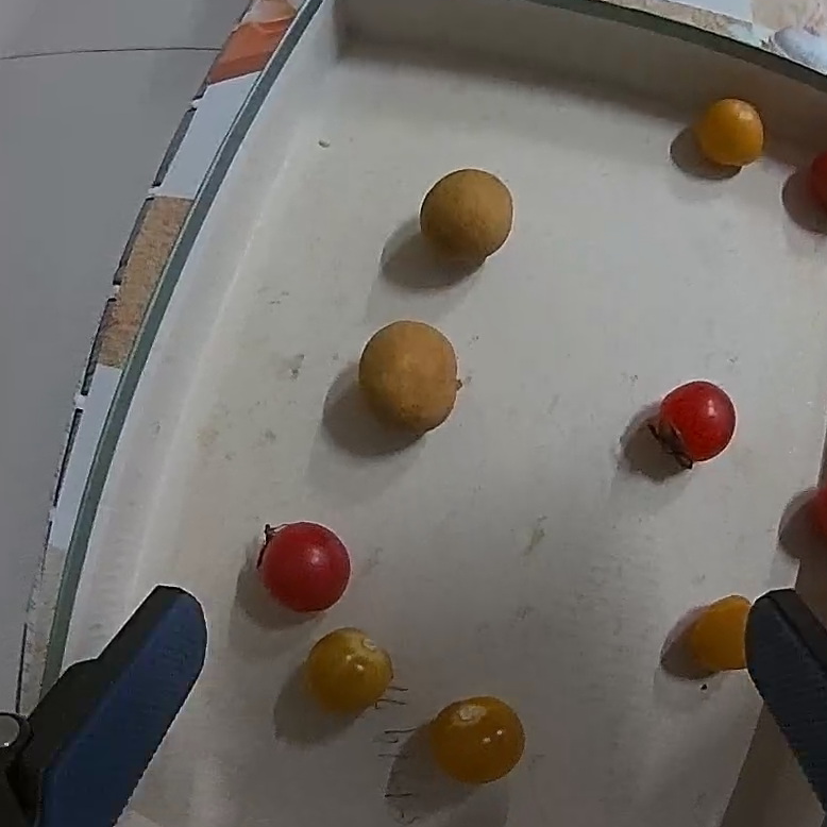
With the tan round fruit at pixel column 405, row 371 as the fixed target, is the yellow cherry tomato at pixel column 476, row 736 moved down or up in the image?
up
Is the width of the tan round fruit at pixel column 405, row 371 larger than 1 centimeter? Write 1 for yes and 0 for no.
1
